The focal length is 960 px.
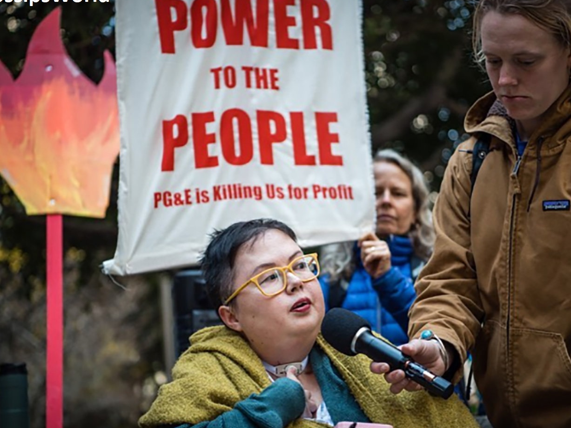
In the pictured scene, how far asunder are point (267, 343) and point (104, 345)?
17110 mm

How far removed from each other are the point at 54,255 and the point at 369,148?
155 cm

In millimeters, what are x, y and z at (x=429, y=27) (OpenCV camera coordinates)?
(1219, -1579, 8059)

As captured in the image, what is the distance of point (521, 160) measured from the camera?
2.93 metres

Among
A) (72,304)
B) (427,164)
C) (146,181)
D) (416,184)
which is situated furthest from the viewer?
(72,304)

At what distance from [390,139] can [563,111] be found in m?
5.96

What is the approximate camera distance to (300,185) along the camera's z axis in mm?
4429

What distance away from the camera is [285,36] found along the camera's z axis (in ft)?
14.8

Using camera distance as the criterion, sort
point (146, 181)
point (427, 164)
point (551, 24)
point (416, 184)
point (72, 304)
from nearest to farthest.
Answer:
point (551, 24), point (146, 181), point (416, 184), point (427, 164), point (72, 304)

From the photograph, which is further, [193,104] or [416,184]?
[416,184]

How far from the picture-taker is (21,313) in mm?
16086

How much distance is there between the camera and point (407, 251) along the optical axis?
16.9 feet

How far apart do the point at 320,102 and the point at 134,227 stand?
106 centimetres

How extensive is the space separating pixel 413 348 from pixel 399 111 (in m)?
6.23

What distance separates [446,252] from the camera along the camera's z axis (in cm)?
312

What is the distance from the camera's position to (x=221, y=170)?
4.33m

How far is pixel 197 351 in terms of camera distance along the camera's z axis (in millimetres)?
3070

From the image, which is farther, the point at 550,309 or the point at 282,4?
the point at 282,4

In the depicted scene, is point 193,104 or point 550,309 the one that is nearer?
point 550,309

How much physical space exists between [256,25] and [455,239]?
1.79 metres

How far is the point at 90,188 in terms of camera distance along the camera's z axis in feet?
14.0

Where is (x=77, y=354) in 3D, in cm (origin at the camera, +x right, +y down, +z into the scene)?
(-397, 268, 1831)

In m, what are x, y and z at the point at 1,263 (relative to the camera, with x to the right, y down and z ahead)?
(-2.82, 0.49, 9.54)
